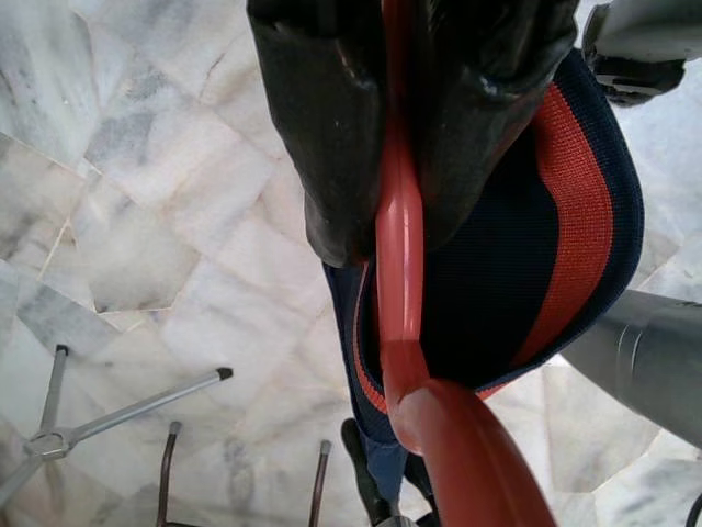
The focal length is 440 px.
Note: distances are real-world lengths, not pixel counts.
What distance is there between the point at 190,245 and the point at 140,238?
12.0cm

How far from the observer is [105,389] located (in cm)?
113.4

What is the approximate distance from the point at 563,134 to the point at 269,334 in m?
0.95

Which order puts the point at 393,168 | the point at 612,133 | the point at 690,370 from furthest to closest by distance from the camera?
the point at 690,370, the point at 612,133, the point at 393,168

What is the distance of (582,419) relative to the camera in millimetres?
943

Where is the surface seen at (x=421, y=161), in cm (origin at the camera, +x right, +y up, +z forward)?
(1.0, 1.6, 6.4)

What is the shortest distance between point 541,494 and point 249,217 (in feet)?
2.98

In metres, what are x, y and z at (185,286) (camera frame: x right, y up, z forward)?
(-0.378, -0.034, 0.994)

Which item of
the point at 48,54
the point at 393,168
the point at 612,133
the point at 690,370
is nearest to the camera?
the point at 393,168

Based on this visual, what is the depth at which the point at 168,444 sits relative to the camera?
1.09m

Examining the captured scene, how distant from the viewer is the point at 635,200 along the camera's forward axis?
9.8 cm

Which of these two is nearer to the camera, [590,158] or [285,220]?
[590,158]

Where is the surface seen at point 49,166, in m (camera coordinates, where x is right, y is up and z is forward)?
(-0.670, 0.233, 0.958)

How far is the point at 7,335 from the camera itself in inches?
44.54

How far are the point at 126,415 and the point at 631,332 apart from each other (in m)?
0.92

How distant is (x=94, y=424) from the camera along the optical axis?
2.829 ft

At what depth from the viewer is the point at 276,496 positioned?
45.67 inches

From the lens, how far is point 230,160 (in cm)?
88.8

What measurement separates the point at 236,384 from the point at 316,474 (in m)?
0.29

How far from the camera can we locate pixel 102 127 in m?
0.91

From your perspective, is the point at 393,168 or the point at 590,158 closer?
the point at 393,168

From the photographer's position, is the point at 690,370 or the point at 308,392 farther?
the point at 308,392

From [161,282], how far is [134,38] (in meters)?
0.51
